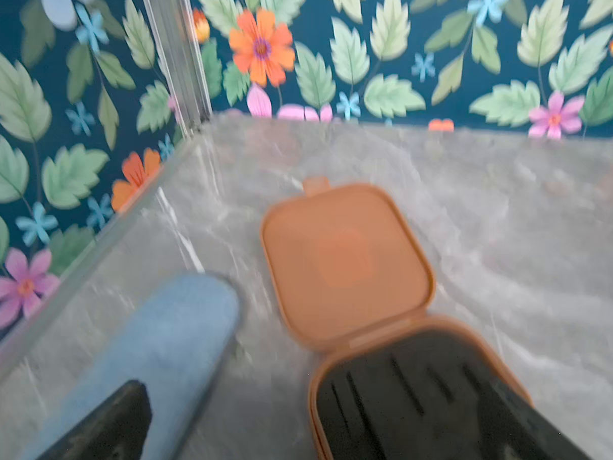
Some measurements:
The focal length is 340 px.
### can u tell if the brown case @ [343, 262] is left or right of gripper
right

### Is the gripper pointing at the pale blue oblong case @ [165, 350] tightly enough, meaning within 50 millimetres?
no

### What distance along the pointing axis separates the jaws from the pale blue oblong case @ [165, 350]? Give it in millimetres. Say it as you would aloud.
seventy-one millimetres

